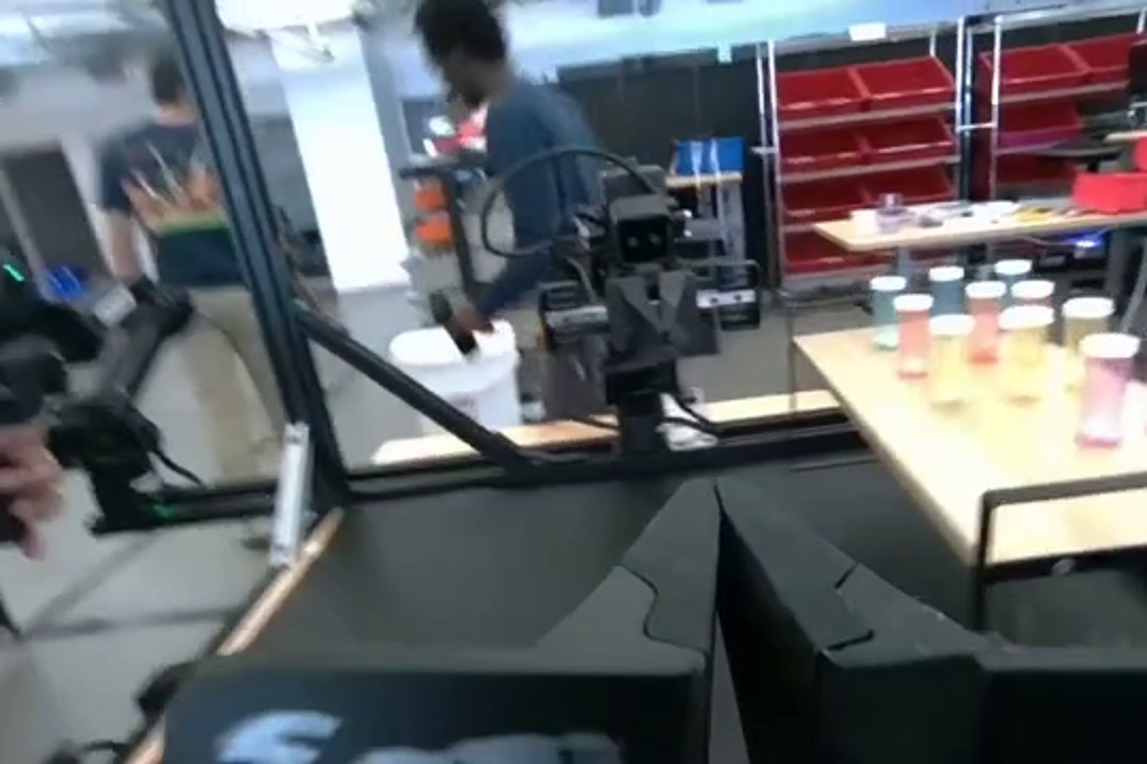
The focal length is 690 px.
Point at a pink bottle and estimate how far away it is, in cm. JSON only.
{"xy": [1105, 347], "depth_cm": 38.7}
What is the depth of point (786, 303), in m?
4.432
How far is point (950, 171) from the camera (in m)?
4.256
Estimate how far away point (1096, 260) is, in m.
4.023
